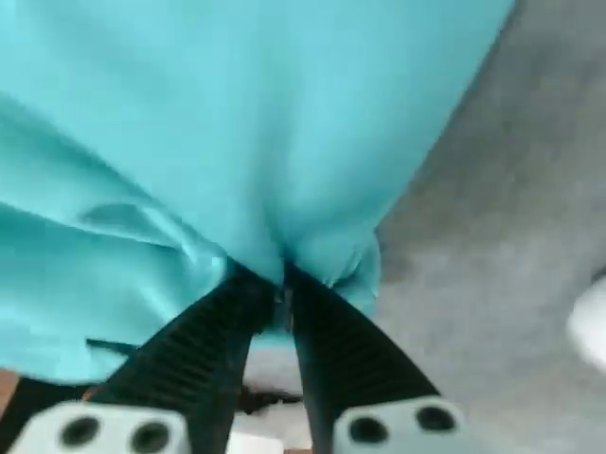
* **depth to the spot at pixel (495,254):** 0.123 m
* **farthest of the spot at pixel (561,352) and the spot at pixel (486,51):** the spot at pixel (561,352)
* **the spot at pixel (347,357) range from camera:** 0.094 m
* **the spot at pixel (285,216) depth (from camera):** 0.116 m
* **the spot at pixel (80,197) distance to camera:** 0.117 m
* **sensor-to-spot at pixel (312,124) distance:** 0.095 m
